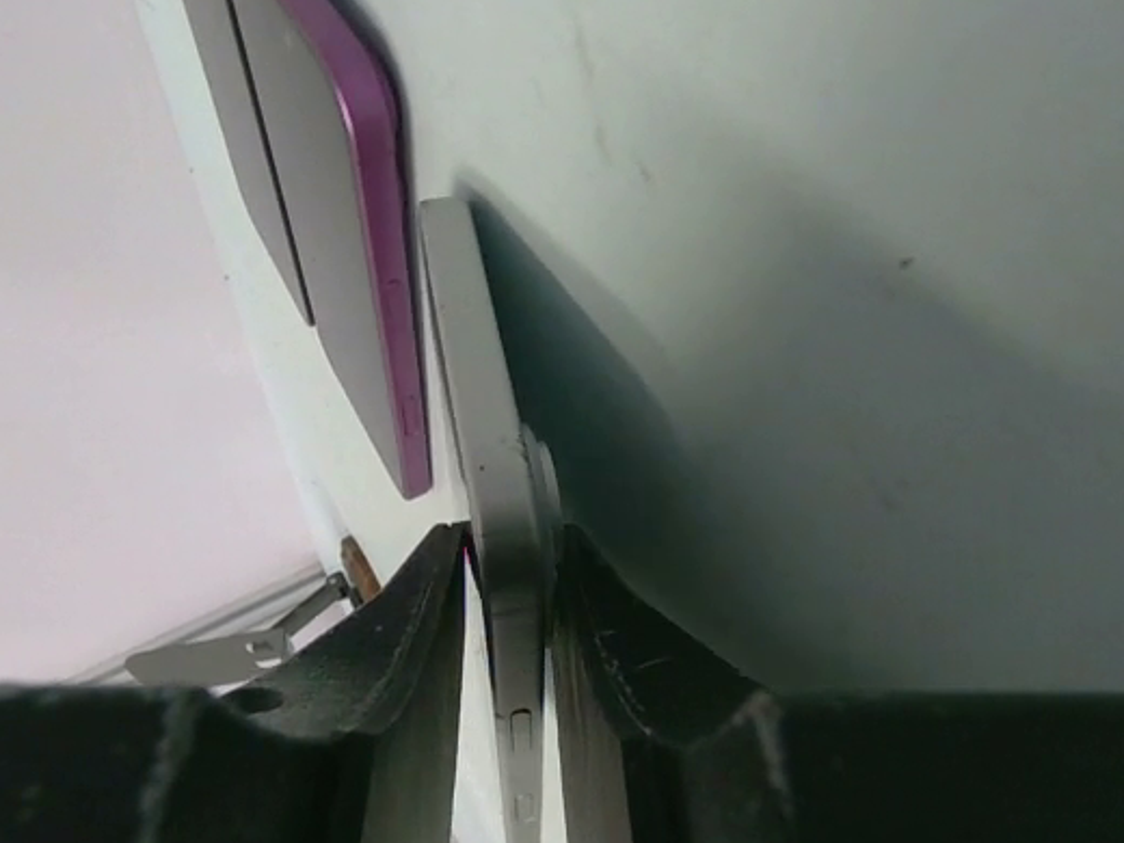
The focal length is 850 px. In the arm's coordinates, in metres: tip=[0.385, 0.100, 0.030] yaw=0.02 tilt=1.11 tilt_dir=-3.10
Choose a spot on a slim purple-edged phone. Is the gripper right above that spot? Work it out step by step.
Slim purple-edged phone: at (320, 109)
Going straight down, the gripper lands at: (565, 520)
Gap right in the picture ≈ -0.068 m
Gap up in the picture ≈ 0.049 m
Picture right, in the arm's axes = (cos(yaw), sin(yaw)) = (cos(0.02), sin(0.02)) = (1.000, 0.020)
Picture up, in the arm's axes = (-sin(yaw), cos(yaw)) = (-0.020, 1.000)
Move = gap right · picture right + gap up · picture up = -0.068 · (1.000, 0.020) + 0.049 · (-0.020, 1.000) = (-0.069, 0.048) m
New position = tip + move = (0.385, 0.100) + (-0.069, 0.048) = (0.316, 0.148) m
Length of the move = √((-0.069)² + 0.048²) = 0.084 m
Lined up (within 0.02 m)? 0.084 ≥ 0.02, so no
